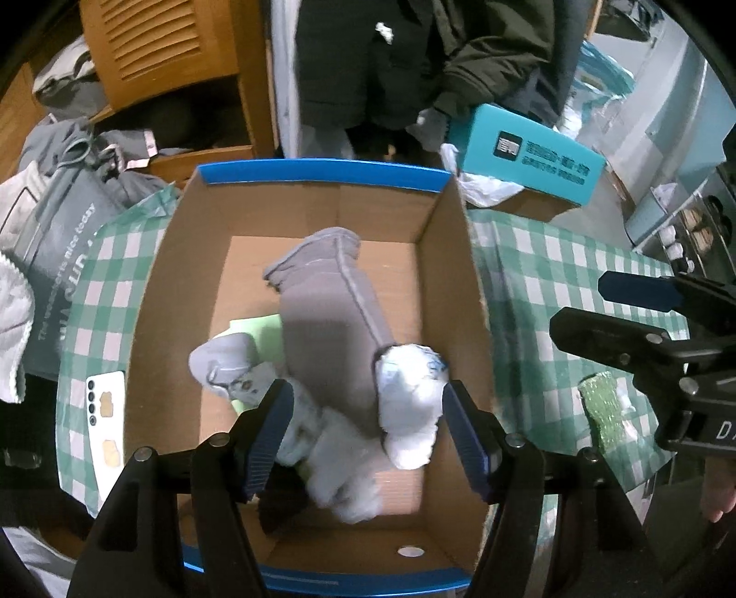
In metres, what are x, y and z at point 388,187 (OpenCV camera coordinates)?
(0.018, -0.103, 0.223)

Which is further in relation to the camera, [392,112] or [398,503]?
[392,112]

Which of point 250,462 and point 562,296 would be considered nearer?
point 250,462

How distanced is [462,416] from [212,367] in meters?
0.186

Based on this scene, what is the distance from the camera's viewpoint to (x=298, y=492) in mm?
191

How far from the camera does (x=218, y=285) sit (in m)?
0.267

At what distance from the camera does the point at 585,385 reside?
0.860 feet

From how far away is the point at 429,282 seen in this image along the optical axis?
10.23 inches

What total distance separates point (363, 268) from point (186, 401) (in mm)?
215

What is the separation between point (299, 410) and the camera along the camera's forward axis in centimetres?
18.1

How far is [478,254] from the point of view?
0.301 metres

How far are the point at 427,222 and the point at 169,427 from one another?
0.975 ft

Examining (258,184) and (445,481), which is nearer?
(445,481)

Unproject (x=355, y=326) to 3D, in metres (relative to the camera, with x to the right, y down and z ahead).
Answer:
(-0.008, 0.013, 0.219)

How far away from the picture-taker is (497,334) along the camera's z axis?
26.6 cm

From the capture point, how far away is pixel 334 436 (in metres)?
0.180

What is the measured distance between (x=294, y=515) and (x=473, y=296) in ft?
0.765
